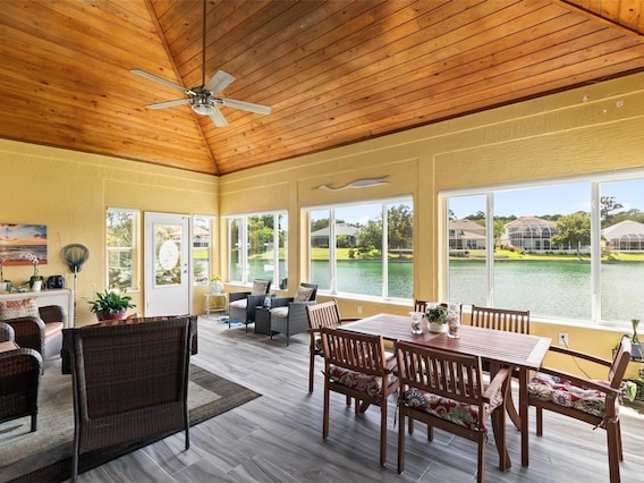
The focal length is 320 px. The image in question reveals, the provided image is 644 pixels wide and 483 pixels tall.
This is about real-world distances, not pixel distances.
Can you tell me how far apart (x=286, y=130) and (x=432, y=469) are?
16.7ft

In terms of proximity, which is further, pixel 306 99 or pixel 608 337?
pixel 306 99

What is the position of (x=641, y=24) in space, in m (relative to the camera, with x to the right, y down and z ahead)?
(2.62, -1.78, 2.50)

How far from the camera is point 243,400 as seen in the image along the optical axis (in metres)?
3.17

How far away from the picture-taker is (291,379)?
12.0ft

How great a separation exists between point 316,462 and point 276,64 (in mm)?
4571

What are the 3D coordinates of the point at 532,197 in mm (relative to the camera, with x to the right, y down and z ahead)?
(2558, -530, 3765)

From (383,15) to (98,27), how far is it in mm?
3808

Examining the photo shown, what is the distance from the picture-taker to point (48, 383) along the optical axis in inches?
141

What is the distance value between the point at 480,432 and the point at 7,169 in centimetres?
695

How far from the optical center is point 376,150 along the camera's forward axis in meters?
5.02

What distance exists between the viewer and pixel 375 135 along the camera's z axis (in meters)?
5.01

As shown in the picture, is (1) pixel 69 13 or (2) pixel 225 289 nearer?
(1) pixel 69 13

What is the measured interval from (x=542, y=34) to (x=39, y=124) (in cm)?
686

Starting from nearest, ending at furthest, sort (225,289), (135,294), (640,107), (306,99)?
1. (640,107)
2. (306,99)
3. (135,294)
4. (225,289)

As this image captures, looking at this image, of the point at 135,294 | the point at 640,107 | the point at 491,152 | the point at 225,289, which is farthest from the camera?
the point at 225,289

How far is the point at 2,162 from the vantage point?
509cm

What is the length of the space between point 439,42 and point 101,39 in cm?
446

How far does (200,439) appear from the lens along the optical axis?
257cm

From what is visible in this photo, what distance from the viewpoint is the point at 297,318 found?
504 cm

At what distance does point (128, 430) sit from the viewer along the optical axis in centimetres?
223

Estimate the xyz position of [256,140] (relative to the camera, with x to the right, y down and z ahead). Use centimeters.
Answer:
(-122, -193, 614)
